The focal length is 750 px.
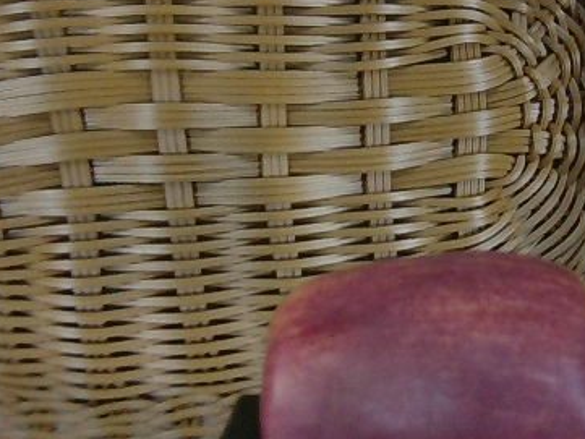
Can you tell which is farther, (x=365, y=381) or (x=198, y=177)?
(x=198, y=177)

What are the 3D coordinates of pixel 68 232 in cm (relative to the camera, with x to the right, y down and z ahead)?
(-7.0, 0.4, 24.9)

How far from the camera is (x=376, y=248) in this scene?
0.260m

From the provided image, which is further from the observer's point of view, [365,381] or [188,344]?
[188,344]

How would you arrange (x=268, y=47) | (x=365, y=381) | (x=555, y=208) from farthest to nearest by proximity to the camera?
1. (x=555, y=208)
2. (x=268, y=47)
3. (x=365, y=381)

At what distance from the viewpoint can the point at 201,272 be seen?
10.19 inches

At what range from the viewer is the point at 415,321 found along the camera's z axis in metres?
0.127

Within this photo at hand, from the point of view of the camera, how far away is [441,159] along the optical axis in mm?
258

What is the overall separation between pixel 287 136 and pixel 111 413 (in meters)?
0.106

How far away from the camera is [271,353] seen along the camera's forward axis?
5.47 inches

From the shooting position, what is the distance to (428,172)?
25.7 cm

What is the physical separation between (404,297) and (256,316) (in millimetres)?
135

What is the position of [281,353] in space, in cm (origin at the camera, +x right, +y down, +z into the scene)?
(-0.2, 2.4, 13.6)

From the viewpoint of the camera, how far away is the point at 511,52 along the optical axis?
9.86 inches

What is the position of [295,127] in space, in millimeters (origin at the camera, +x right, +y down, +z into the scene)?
(1, -31, 249)

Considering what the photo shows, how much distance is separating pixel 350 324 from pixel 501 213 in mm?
152

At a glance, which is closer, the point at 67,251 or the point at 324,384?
the point at 324,384

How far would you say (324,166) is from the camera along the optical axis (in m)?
0.253

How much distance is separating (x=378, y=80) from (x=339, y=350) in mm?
138

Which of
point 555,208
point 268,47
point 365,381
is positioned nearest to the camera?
point 365,381

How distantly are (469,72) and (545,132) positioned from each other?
0.038 meters

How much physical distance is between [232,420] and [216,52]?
0.133 metres

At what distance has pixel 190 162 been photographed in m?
0.248
